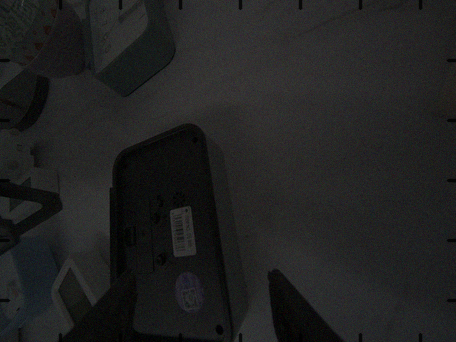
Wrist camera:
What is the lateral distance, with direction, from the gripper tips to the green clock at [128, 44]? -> 8.5 centimeters to the left
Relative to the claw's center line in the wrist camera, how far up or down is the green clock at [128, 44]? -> 11.0 centimeters up
